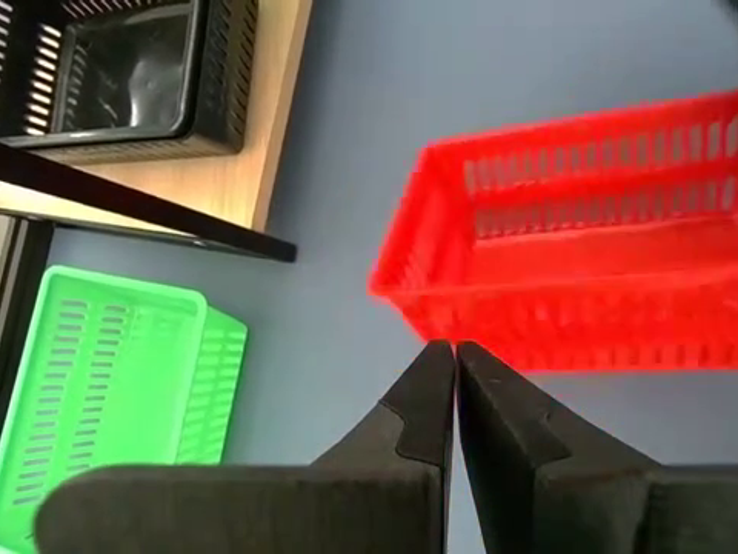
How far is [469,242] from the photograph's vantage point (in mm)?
259

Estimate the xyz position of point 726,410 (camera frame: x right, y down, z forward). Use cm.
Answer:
(15.9, 5.9, 20.7)

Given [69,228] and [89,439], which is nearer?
[89,439]

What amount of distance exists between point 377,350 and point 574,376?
0.102m

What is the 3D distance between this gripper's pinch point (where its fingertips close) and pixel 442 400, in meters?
0.033

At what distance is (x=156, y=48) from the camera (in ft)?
0.989

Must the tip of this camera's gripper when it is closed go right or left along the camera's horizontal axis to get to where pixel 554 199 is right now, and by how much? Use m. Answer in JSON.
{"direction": "right", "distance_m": 0.073}

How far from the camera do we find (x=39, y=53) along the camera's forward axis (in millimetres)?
305

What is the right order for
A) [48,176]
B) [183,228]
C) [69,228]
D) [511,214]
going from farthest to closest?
1. [69,228]
2. [511,214]
3. [183,228]
4. [48,176]

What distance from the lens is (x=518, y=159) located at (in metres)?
0.223

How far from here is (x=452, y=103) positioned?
280 mm

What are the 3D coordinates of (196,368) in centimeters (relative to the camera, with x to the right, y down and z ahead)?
(-8.5, 4.5, 25.3)

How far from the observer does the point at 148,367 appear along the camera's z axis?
0.327 meters

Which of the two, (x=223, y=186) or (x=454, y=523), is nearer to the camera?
(x=454, y=523)

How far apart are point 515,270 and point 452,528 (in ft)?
0.430

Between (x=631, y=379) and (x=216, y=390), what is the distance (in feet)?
0.700

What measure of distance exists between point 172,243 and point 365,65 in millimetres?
168

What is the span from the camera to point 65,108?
1.031ft

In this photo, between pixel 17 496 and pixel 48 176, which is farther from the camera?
pixel 17 496

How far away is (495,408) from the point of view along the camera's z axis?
7.2 centimetres

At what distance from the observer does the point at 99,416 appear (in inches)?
12.87

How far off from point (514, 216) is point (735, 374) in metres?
0.124

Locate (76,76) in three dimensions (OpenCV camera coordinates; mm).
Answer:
(-178, -123, 317)

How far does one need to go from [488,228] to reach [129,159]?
196 mm

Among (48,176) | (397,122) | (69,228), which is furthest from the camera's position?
(69,228)

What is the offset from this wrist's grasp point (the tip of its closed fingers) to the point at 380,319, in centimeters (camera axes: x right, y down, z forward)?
(-1.2, 0.3, 16.6)

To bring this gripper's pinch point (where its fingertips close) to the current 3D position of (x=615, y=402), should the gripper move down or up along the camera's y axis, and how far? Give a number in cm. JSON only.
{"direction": "down", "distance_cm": 3.9}
